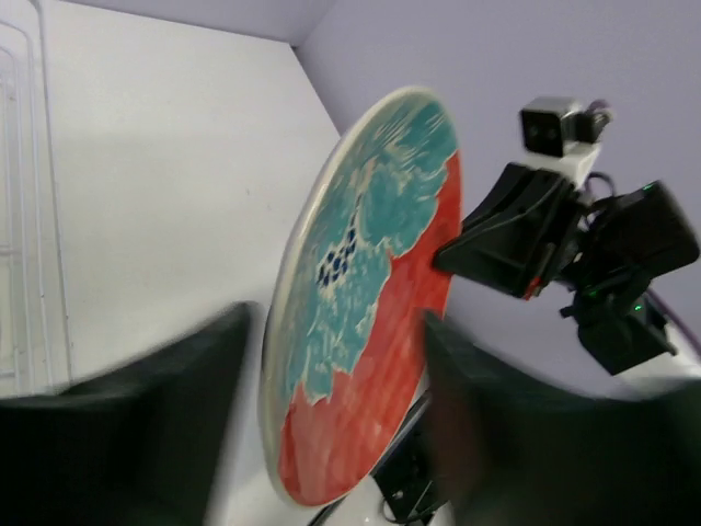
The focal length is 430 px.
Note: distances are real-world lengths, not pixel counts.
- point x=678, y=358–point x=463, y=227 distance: 243 mm.
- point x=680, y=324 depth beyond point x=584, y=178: 63 mm.
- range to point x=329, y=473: 217 mm.
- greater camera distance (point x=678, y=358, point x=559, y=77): Point x=559, y=77.
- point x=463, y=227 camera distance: 324 mm.
